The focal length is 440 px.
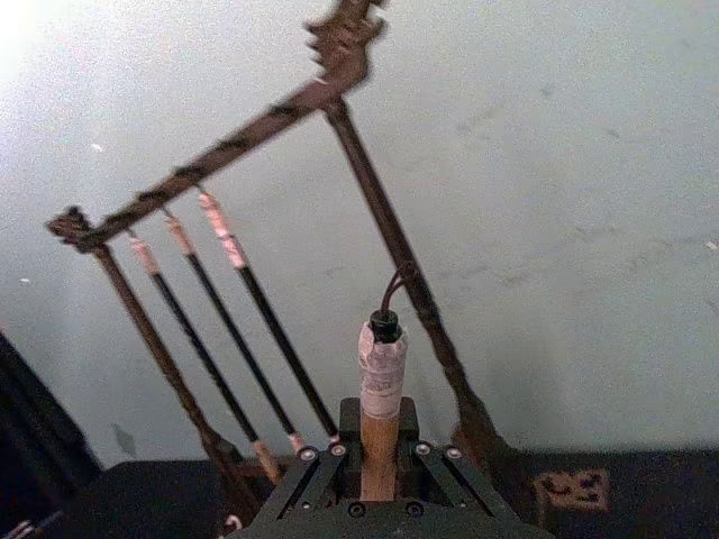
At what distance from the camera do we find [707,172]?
0.853 ft

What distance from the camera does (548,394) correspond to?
14.59 inches

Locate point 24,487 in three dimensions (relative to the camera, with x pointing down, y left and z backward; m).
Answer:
(0.406, 0.619, -0.817)

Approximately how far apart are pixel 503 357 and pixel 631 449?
0.123 meters

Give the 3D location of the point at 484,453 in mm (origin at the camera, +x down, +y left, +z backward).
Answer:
(111, -77, -266)

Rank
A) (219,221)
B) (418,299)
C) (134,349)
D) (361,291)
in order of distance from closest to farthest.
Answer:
(418,299) → (219,221) → (361,291) → (134,349)

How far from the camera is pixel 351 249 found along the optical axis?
0.399 meters

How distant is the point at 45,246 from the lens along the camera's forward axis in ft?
2.093

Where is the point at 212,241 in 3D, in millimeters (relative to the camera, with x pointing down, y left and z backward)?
(-30, 155, -475)

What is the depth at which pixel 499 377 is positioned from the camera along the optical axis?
0.386 meters

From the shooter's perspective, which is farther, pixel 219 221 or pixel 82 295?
pixel 82 295

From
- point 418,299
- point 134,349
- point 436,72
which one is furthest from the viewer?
point 134,349

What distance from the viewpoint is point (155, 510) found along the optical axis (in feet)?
2.033

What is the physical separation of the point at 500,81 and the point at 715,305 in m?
0.204

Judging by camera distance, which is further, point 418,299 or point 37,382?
point 37,382

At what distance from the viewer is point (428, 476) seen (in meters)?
0.127

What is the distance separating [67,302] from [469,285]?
0.626 meters

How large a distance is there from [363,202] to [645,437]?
294mm

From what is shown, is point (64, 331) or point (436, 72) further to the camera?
point (64, 331)

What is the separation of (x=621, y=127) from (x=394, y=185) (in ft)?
0.518

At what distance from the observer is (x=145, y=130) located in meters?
0.454

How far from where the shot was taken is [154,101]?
0.431 m

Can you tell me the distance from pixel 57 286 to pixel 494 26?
0.697 meters
